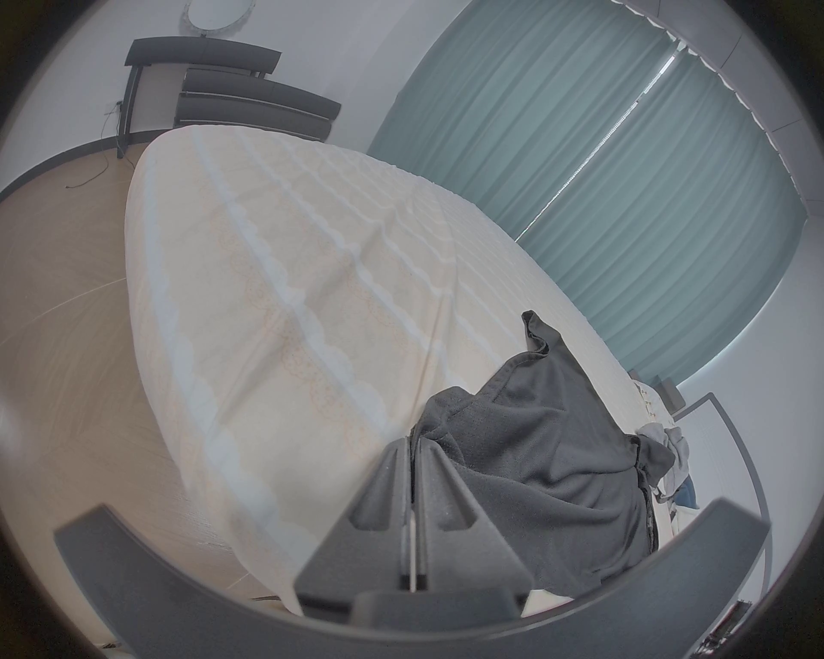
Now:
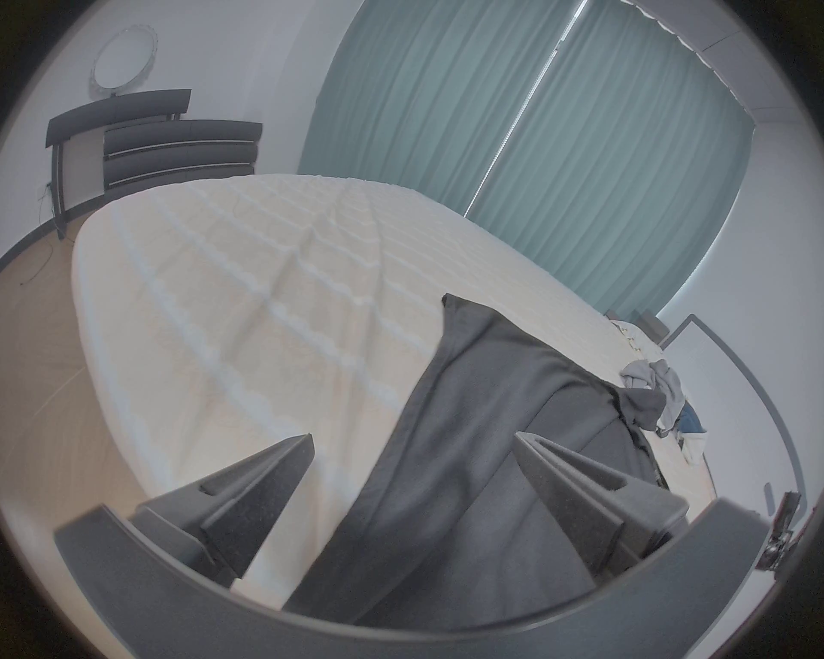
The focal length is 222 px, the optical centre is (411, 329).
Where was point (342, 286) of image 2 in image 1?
[423, 272]
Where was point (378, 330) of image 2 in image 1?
[454, 323]
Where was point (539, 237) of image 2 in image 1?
[583, 280]
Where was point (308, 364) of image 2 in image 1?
[392, 335]
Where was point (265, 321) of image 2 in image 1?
[352, 281]
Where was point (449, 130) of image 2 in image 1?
[519, 155]
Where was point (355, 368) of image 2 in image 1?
[435, 353]
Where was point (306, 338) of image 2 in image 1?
[391, 310]
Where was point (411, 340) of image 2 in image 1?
[481, 342]
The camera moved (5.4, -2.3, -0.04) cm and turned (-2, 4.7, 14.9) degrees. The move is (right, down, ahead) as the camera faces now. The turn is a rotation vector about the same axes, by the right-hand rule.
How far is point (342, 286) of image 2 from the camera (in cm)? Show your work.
Match in image 1: (423, 272)
Lens distortion: small
Without the rotation = (423, 272) rotated by (2, -4.7, -14.9) degrees = (389, 265)
Parallax in x = 389 - 342 = 47 px
Pixels from centre = 389 - 411 = -22 px
Depth = (focal length × move right - pixels from centre × move ahead) / parallax = (222 × 5.4 - (-22) × (-0.04)) / 47 = (1198.8 - 0.88) / 47 = 1197.92 / 47 = 25.5 cm
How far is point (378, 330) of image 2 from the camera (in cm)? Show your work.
Match in image 1: (454, 323)
Lens distortion: small
Without the rotation = (454, 323) rotated by (2, -4.7, -14.9) degrees = (432, 307)
Parallax in x = 432 - 378 = 54 px
Pixels from centre = 432 - 411 = 21 px
Depth = (focal length × move right - pixels from centre × move ahead) / parallax = (222 × 5.4 - 21 × (-0.04)) / 54 = (1198.8 - (-0.84)) / 54 = 1199.64 / 54 = 22.2 cm
